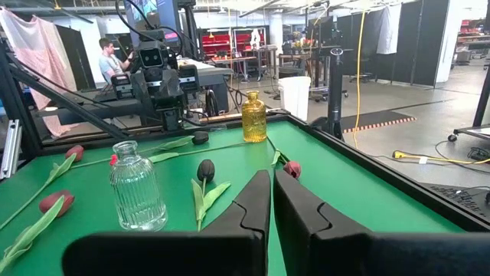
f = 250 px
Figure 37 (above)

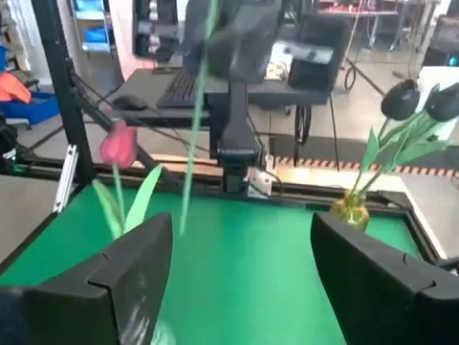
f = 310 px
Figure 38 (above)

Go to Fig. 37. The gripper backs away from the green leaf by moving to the right.
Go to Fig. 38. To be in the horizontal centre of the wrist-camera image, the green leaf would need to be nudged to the left.
